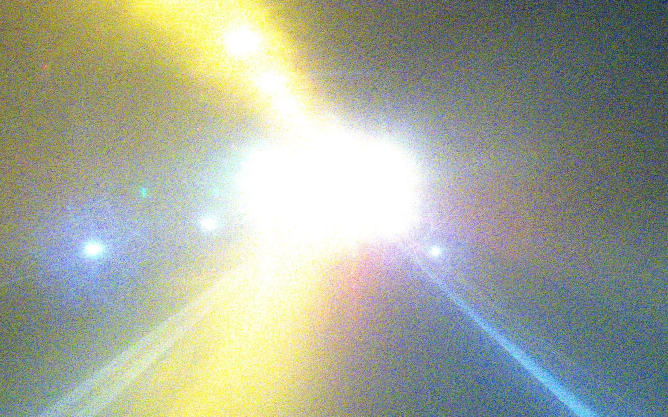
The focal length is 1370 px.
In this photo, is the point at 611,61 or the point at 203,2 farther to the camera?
the point at 203,2

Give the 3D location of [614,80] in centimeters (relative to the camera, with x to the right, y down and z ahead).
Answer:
(359, -163, 1750)

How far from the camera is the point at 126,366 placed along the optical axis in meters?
11.9

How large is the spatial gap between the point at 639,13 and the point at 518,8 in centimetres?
778

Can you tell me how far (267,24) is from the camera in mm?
30011

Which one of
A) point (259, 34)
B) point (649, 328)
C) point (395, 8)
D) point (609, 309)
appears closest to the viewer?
point (649, 328)

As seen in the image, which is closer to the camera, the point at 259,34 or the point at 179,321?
the point at 179,321

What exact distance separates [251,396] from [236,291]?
33.0 ft

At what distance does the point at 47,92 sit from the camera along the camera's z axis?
101 ft

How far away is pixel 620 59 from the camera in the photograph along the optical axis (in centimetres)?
1672

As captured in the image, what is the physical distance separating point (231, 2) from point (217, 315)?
9834mm

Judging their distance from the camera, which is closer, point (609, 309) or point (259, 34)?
point (609, 309)

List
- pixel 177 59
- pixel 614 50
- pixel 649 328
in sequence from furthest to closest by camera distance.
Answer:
pixel 177 59, pixel 614 50, pixel 649 328

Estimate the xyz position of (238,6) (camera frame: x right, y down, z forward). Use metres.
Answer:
(-1.75, -3.67, 25.01)

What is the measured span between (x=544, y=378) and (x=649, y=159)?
536 cm

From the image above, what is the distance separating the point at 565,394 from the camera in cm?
1030

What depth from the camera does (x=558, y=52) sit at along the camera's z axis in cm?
2119

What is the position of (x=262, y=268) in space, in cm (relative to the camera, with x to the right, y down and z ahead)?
(-136, 113, 2598)

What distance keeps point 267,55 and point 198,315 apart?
19776 millimetres

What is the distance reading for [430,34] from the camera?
31.1m

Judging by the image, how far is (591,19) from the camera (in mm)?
18155

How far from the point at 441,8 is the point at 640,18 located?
1167cm

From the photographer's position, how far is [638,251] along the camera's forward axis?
52.6 feet
